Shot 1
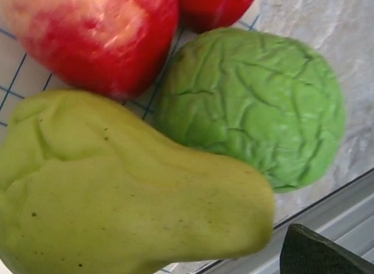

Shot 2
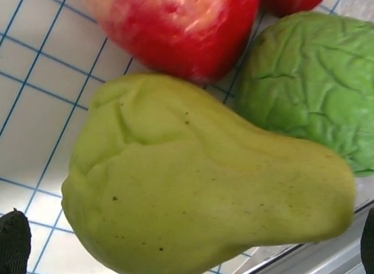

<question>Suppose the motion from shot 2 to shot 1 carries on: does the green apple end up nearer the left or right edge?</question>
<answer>left</answer>
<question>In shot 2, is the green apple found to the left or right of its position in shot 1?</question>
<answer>right</answer>
